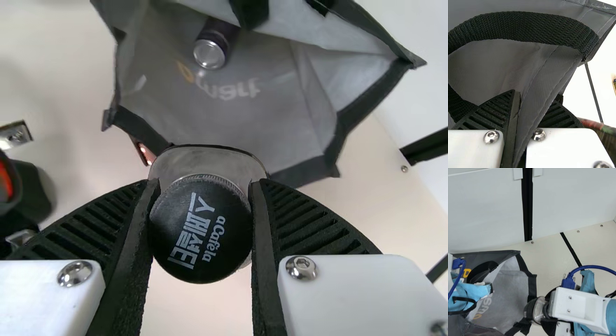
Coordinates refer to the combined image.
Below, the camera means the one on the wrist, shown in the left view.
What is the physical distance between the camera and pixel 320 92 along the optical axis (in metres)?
0.302

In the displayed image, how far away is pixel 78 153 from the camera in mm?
407

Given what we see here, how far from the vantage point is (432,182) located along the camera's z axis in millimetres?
503

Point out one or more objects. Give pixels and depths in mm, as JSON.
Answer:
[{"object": "can", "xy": [211, 51], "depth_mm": 431}]

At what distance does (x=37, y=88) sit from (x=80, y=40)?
10.9 centimetres

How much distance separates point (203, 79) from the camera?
43.7 cm

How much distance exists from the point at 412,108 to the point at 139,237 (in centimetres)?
53.9

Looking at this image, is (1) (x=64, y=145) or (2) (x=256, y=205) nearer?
(2) (x=256, y=205)

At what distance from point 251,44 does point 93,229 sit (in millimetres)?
453

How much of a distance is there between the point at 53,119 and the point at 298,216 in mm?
439

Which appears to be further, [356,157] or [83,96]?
[356,157]

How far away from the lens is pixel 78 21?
47.0cm

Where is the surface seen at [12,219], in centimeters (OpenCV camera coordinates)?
(-26.0, 6.3, 33.5)

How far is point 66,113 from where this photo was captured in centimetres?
42.0

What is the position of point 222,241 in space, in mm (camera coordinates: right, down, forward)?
(-1, 25, 95)

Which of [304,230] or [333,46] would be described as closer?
[304,230]

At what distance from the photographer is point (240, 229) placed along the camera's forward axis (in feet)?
0.314

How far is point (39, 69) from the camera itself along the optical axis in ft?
1.418
